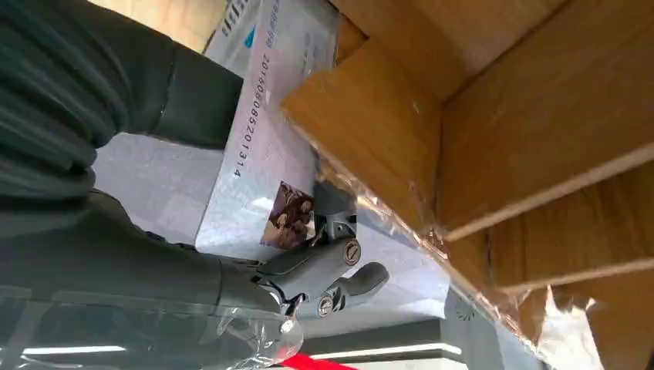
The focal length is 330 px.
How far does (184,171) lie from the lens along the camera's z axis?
1.69 m

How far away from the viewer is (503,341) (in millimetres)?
1037

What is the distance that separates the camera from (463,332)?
1.14 m

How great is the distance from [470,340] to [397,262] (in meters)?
1.07

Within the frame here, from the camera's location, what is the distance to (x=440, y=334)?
3.02 metres

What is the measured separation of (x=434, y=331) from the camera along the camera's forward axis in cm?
309.0

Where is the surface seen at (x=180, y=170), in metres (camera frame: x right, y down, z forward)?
(-0.749, -0.085, 1.684)

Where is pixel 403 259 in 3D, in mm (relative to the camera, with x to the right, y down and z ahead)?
(484, 460, 2133)

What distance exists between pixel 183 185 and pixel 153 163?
0.641 feet

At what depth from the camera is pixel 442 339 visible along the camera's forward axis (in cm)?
299.5

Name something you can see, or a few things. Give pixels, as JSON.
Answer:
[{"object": "wooden divided box", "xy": [463, 116]}, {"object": "pale card", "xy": [261, 155]}]

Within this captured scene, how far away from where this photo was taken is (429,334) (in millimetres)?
3119

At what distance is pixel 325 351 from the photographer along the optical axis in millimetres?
4316
